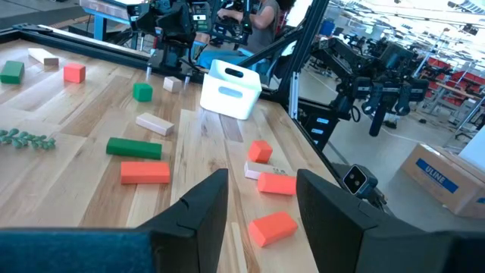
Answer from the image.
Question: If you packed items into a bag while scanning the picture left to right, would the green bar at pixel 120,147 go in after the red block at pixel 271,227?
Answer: No.

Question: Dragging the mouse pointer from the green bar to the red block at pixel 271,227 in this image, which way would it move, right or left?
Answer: Right.

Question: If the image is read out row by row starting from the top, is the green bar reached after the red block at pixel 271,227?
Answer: No.

